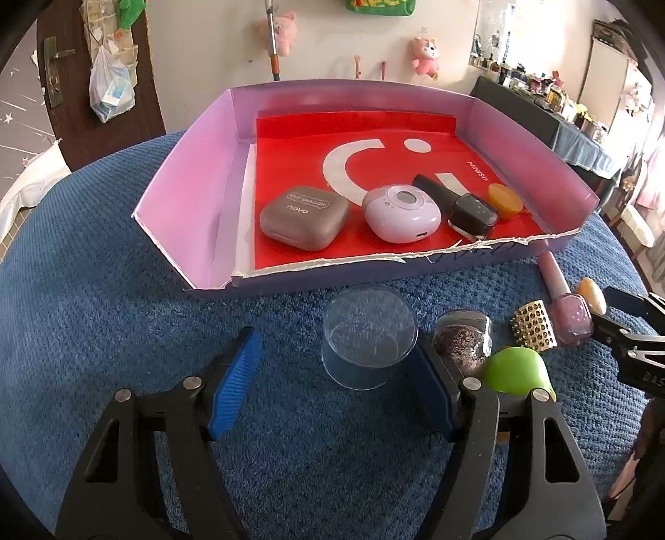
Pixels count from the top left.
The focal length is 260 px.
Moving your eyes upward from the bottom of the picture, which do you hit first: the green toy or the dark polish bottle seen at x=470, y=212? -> The green toy.
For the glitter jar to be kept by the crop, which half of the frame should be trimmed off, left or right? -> Left.
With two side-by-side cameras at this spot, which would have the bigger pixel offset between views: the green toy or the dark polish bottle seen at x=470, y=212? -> The green toy.
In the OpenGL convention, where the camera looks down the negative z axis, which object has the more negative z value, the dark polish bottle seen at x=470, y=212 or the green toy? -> The dark polish bottle.
